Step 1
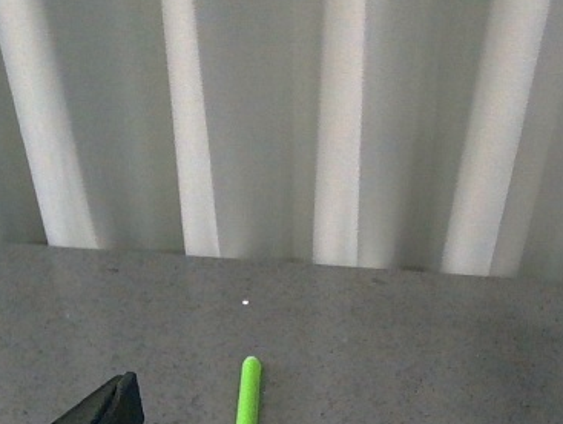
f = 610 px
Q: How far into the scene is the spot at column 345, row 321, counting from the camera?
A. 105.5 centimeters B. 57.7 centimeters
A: B
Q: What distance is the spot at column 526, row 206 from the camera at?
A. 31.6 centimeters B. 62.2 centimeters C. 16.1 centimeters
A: B
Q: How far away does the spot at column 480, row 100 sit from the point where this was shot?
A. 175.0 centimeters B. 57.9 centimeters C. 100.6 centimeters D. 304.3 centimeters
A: B
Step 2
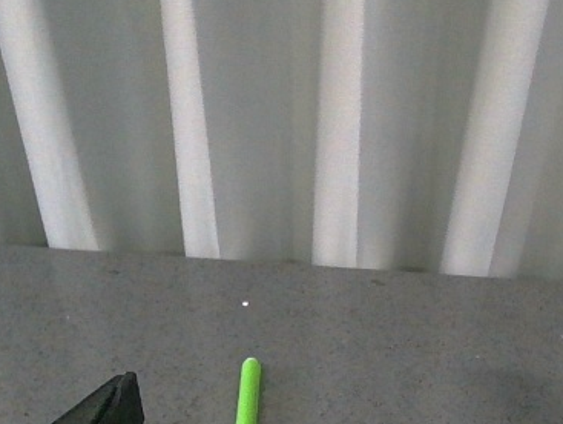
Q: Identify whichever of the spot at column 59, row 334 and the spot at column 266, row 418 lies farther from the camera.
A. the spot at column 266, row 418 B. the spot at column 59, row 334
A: B
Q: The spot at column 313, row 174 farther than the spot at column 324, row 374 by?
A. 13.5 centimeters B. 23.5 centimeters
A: A
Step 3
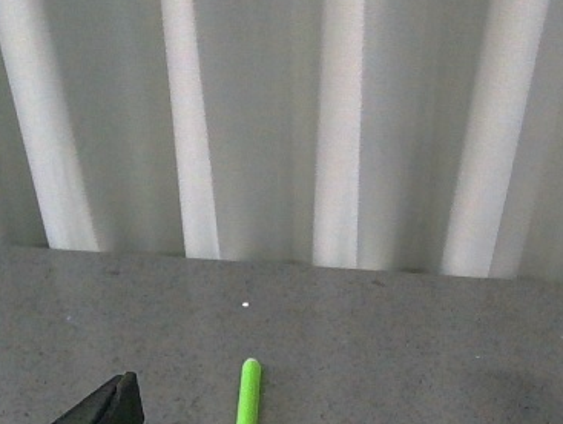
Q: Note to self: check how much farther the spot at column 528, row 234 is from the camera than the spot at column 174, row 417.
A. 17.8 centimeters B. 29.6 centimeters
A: A
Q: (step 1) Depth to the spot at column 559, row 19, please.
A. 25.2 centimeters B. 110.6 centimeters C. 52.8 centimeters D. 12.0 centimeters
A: C
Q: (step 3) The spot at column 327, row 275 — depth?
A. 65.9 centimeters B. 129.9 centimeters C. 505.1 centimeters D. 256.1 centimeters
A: A
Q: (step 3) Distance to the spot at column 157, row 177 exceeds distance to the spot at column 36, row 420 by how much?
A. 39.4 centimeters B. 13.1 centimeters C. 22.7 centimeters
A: C
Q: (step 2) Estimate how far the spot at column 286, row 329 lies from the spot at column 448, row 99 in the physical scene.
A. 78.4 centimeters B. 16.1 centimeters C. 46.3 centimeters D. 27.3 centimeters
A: D
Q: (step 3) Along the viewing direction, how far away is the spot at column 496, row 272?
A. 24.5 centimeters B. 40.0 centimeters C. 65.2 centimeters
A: C
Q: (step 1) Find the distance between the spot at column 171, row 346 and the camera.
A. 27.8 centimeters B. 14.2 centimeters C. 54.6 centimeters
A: C
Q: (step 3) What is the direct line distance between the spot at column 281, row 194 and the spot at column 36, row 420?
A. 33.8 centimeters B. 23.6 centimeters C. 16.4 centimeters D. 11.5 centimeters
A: A
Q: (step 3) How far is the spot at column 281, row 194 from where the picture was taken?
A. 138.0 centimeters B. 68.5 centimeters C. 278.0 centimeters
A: B
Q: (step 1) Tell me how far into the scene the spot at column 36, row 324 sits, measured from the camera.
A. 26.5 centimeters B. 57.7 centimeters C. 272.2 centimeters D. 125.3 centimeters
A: B
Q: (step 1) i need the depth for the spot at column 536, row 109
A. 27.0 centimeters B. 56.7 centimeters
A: B
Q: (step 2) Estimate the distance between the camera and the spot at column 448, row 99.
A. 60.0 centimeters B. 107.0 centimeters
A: A
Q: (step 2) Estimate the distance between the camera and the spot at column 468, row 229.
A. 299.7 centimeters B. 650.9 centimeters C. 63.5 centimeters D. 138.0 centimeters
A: C
